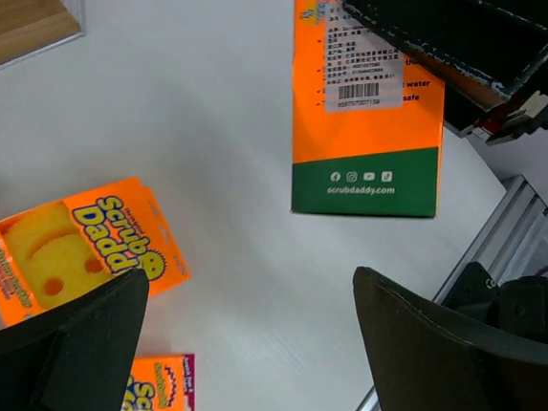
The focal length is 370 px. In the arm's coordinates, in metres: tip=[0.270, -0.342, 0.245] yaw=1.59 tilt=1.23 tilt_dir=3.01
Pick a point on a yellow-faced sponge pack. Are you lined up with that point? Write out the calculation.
Yellow-faced sponge pack: pixel (54, 252)
Spot straight below the gripper: (160, 322)
Offset right in the image: about -0.094 m
Offset up in the image: about 0.048 m
Image right, in the arm's axes = (cos(yaw), sin(yaw)) = (cos(1.59), sin(1.59)) = (-0.019, 1.000)
Image up, in the arm's axes = (-sin(yaw), cos(yaw)) = (-1.000, -0.019)
Move = offset right * image right + offset up * image up = -0.094 * (-0.019, 1.000) + 0.048 * (-1.000, -0.019) = (-0.046, -0.095) m
New position = tip + move = (0.270, -0.342) + (-0.046, -0.095) = (0.224, -0.437) m
Length of the move = sqrt((-0.046)^2 + (-0.095)^2) = 0.106 m
Lined up (within 0.02 m)? 0.106 >= 0.02, so no
